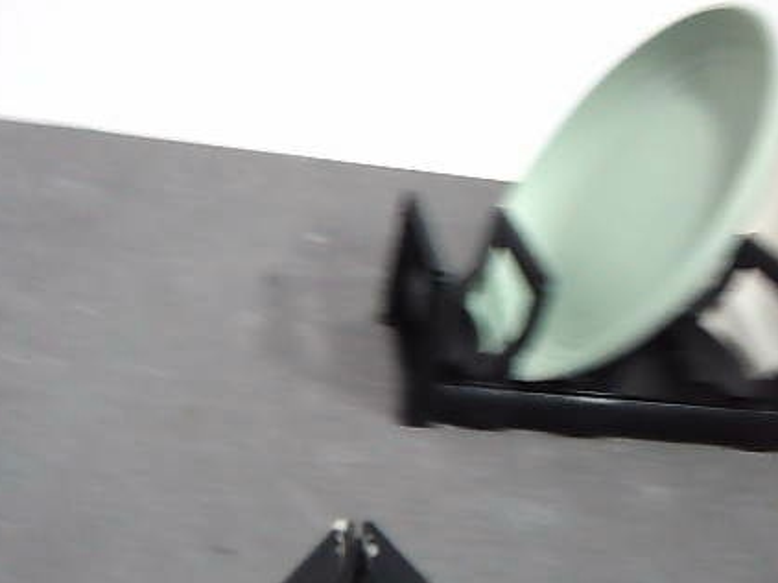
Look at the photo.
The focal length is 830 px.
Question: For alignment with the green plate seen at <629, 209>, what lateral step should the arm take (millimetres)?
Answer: right: 143 mm

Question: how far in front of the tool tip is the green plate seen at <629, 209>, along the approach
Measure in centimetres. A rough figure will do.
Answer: 32 cm

